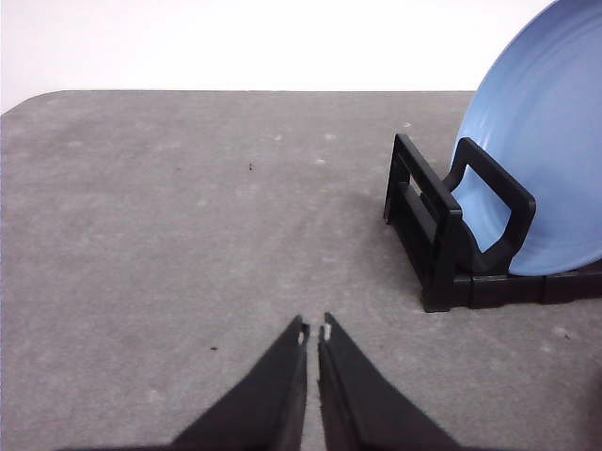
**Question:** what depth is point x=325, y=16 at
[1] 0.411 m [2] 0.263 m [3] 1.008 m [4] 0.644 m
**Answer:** [4] 0.644 m

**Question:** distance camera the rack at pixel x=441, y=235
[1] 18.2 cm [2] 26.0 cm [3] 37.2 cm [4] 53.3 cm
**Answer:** [2] 26.0 cm

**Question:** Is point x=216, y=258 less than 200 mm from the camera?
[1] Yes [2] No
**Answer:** [2] No

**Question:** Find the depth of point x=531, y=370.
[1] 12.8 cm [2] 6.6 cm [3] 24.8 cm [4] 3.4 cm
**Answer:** [3] 24.8 cm

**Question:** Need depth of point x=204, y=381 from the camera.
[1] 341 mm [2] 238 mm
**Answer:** [2] 238 mm

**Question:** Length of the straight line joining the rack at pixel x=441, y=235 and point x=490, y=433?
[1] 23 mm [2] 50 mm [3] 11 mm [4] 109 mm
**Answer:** [4] 109 mm

